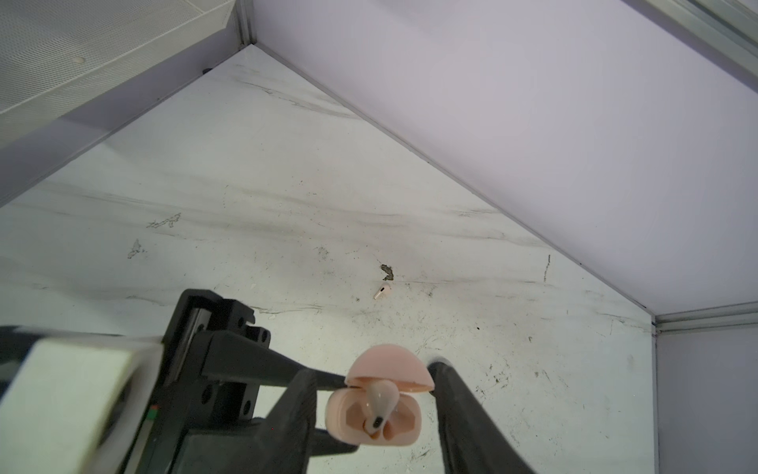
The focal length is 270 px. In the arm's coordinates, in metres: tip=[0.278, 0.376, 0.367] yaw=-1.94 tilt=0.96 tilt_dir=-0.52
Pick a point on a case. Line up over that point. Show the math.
Case: pixel (340, 418)
Where the gripper would land: (359, 382)
Gap right in the image ≈ -0.008 m
Gap up in the image ≈ -0.014 m
Image right, in the arm's axes = (cos(yaw), sin(yaw)) = (cos(-1.94), sin(-1.94)) = (-0.361, -0.933)
Image up, in the arm's axes = (-sin(yaw), cos(yaw)) = (0.933, -0.361)
Move = gap right · image right + gap up · image up = -0.008 · (-0.361, -0.933) + (-0.014) · (0.933, -0.361) = (-0.010, 0.013) m
Goal = tip + move = (0.278, 0.376) + (-0.010, 0.013) = (0.268, 0.389) m
Distance to move = √((-0.010)² + 0.013²) = 0.016 m
Lined up before the move (within 0.02 m)? 0.016 < 0.02, so yes
